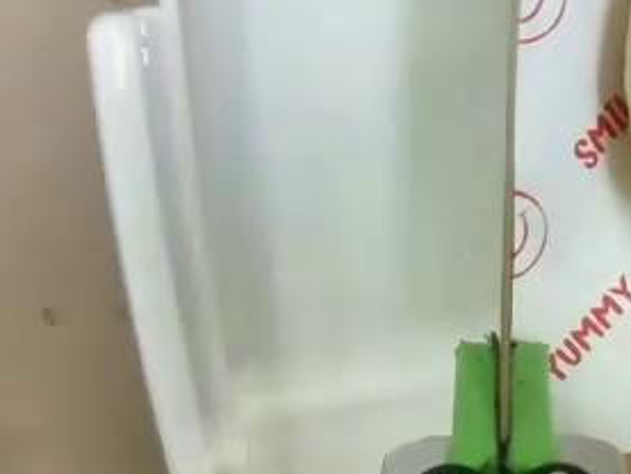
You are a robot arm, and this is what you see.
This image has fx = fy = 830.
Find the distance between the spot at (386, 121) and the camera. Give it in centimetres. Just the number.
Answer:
19.3
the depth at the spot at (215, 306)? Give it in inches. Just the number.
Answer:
7.3
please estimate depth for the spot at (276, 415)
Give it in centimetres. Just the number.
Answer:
21.4
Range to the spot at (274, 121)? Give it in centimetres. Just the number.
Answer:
18.8
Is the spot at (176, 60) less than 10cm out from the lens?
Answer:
No.
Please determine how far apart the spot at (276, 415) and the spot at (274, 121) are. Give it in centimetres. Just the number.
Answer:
7.8
